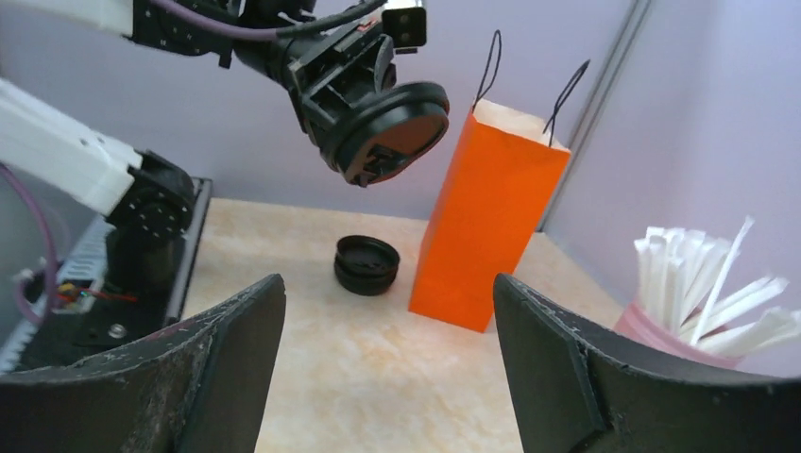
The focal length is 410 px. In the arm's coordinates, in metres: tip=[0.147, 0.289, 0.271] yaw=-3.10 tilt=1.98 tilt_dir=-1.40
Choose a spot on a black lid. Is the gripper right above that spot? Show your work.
Black lid: at (368, 259)
Where the gripper would land: below the picture
Gap right in the picture ≈ 0.025 m
Gap up in the picture ≈ 0.386 m
Picture right, in the arm's axes = (cos(yaw), sin(yaw)) = (cos(-3.10), sin(-3.10)) = (-0.999, -0.042)
Picture up, in the arm's axes = (-sin(yaw), cos(yaw)) = (0.042, -0.999)
Move = gap right · picture right + gap up · picture up = 0.025 · (-0.999, -0.042) + 0.386 · (0.042, -0.999) = (-0.009, -0.387) m
Goal = tip + move = (0.147, 0.289) + (-0.009, -0.387) = (0.138, -0.098) m
Distance to move = √((-0.009)² + (-0.387)²) = 0.387 m
Lined up (within 0.02 m)? 0.387 ≥ 0.02, so no
